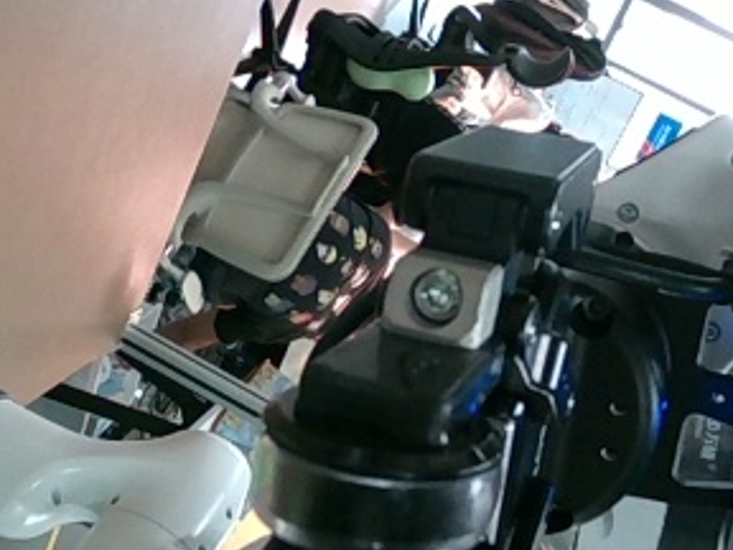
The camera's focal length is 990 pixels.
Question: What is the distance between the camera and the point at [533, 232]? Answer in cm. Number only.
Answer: 17.3

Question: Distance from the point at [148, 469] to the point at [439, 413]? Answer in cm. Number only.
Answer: 83.9

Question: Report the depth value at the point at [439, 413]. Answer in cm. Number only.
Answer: 14.2

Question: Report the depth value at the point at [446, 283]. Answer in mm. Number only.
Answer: 159

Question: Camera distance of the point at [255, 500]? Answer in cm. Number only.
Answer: 14.7

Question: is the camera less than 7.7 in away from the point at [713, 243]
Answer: nope

